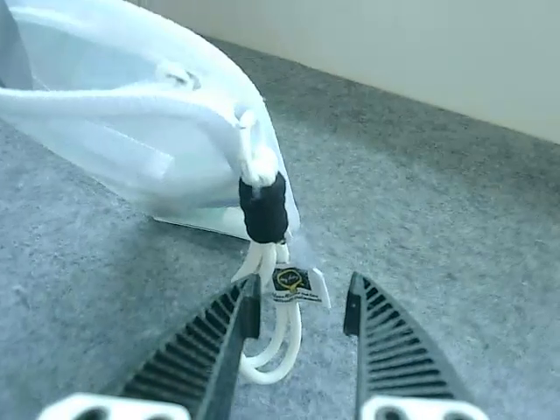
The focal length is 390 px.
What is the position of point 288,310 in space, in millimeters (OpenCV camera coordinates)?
(-1, 48, 190)

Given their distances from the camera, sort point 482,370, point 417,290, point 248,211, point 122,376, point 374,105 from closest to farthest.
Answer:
1. point 122,376
2. point 248,211
3. point 482,370
4. point 417,290
5. point 374,105

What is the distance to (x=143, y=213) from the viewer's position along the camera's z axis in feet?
1.052

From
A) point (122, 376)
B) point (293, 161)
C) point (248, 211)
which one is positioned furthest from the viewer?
point (293, 161)

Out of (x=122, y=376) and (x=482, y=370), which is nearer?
(x=122, y=376)

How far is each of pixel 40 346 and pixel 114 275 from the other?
0.200 feet

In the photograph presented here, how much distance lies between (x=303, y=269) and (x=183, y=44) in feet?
0.322

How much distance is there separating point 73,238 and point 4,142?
16.7 centimetres

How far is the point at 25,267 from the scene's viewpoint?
0.942 feet

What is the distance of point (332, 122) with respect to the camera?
41.0cm

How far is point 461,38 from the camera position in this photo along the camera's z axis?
0.377 m

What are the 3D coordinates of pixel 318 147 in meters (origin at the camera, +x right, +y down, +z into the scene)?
(0.027, -0.061, 0.383)

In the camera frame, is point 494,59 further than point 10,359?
Yes

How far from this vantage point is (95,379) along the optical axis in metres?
0.233

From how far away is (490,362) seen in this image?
24.1 centimetres

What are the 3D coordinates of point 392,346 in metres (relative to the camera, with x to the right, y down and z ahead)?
(0.024, 0.032, 0.093)

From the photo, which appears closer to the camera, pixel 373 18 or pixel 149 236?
pixel 149 236

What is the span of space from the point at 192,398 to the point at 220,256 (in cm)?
21.6

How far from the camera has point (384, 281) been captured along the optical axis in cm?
27.9

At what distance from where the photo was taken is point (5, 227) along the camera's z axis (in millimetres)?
313

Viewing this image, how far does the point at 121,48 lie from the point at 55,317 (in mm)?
207

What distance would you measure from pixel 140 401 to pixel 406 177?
0.315 meters

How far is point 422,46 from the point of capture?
402 mm
